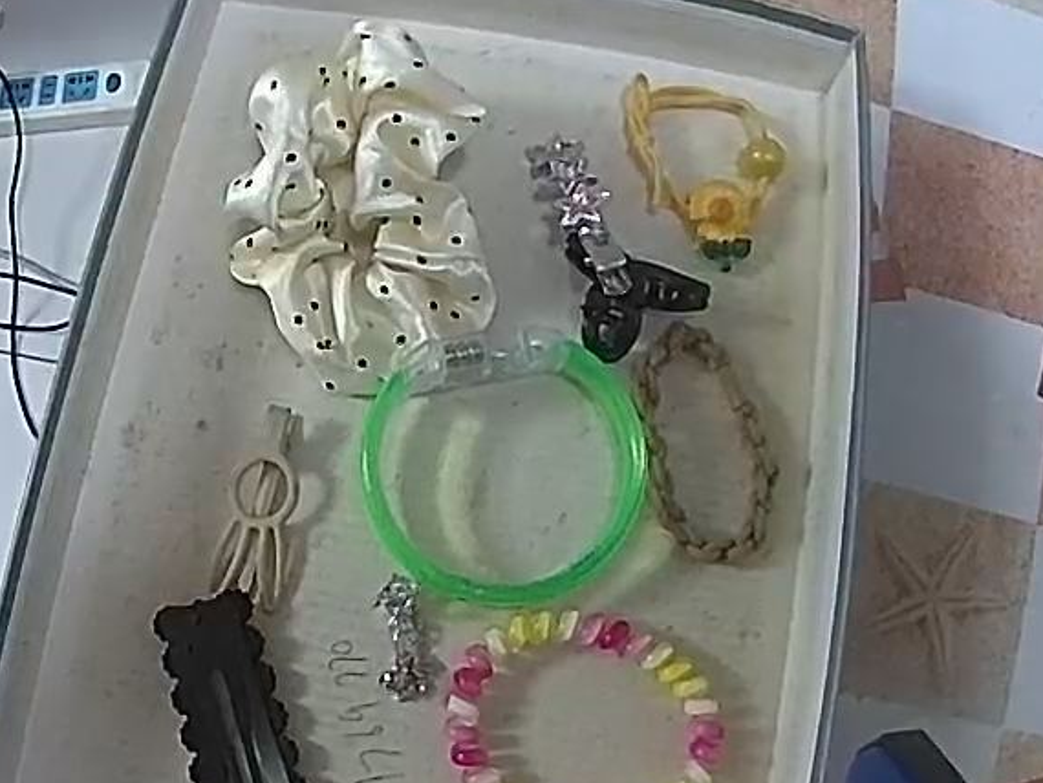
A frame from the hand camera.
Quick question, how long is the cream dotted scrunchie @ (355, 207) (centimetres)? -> Around 10.3 cm long.
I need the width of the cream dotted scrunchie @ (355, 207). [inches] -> 2.6 in, roughly.
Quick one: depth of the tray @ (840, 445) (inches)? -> Depth: 11.2 in.
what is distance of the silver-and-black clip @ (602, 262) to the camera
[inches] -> It's about 11.8 in away.
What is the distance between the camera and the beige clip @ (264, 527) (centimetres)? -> I'd say 30.3 cm.
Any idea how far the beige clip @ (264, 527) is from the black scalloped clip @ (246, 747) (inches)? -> ~2.3 in
